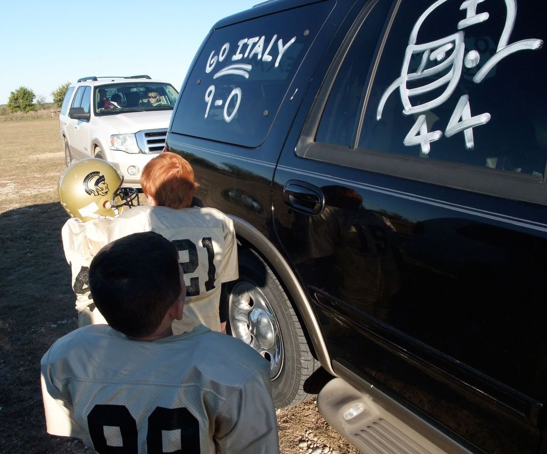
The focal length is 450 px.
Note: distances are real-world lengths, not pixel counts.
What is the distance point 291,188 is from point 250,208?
0.38 meters

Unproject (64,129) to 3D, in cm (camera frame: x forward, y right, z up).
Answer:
(1070, -498, 232)

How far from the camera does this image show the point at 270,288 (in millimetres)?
2396

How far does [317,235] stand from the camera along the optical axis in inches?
75.0

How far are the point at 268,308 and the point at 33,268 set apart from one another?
3.65m

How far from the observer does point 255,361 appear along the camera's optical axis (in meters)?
1.15

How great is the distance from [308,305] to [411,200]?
77cm

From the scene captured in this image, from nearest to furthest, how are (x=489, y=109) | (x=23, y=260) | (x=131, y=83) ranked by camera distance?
(x=489, y=109), (x=23, y=260), (x=131, y=83)

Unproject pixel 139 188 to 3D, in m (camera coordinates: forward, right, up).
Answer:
(7.74, -2.31, 0.67)

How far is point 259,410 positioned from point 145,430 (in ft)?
0.95

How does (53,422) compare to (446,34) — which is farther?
(446,34)

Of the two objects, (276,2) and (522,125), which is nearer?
(522,125)

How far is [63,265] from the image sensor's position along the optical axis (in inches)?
200

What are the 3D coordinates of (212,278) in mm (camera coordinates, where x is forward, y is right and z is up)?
(2221, -303, -253)

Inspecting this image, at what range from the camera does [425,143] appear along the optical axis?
1.61 metres

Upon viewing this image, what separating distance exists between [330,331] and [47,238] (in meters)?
5.25

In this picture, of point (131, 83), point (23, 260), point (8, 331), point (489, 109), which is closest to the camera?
point (489, 109)

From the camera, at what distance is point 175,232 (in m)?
2.10

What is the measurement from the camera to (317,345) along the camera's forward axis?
6.87 feet

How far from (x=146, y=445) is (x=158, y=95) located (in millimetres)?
8724

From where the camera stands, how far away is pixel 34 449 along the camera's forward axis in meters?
2.46

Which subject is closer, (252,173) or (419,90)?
(419,90)

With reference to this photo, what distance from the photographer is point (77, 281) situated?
2.12 m
